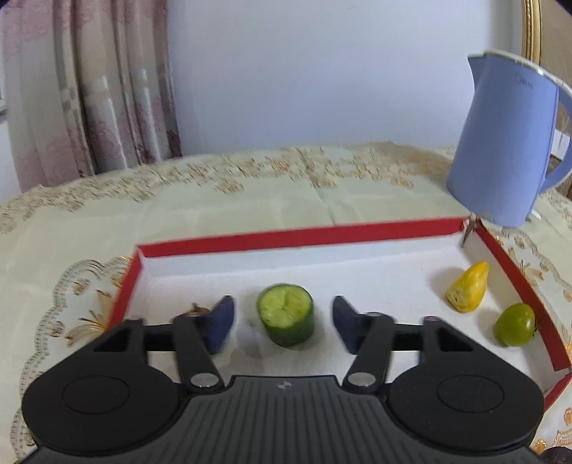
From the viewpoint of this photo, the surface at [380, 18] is 0.640 meters away.
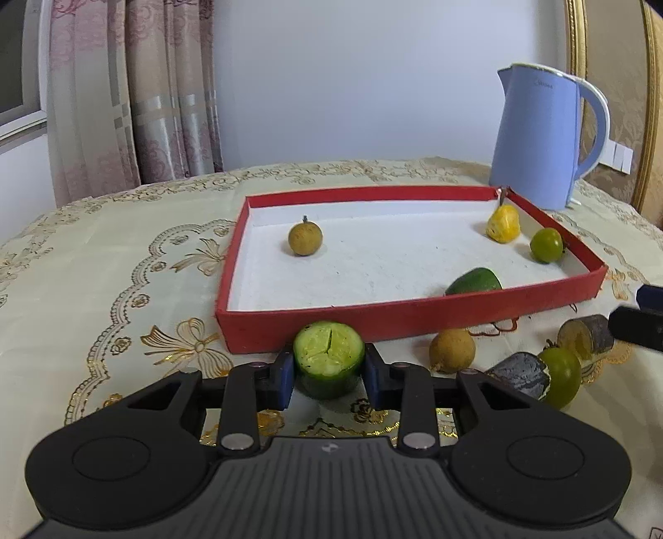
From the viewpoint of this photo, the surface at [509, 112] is 0.388 meters away.
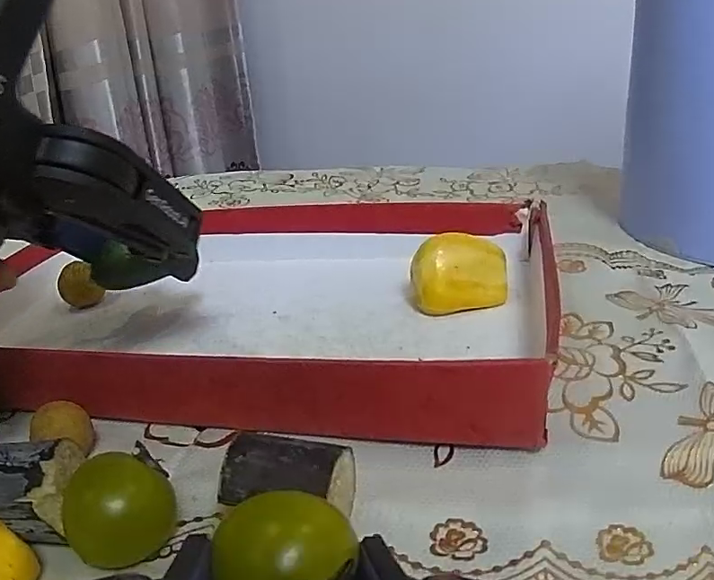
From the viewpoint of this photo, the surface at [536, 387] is 0.215 meters away.
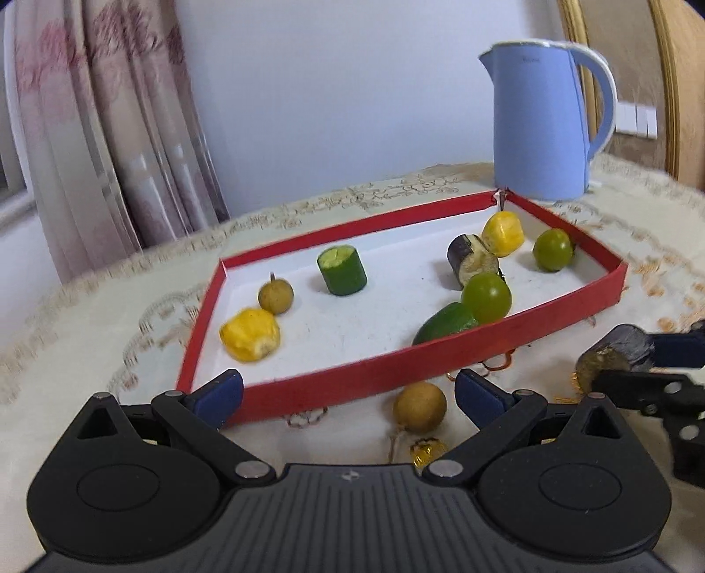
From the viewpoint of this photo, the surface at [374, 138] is 1.038 meters away.
